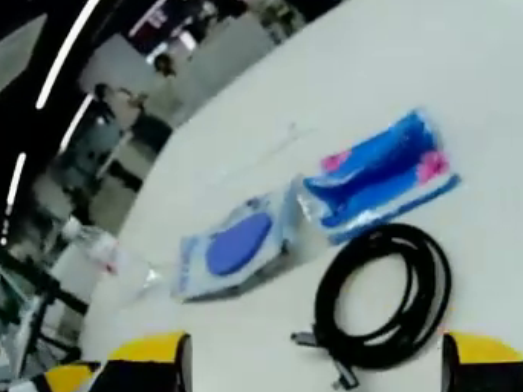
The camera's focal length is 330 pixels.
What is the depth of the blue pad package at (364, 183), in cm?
29.8
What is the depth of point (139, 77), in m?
4.303
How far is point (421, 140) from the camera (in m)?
0.264
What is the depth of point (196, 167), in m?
0.706
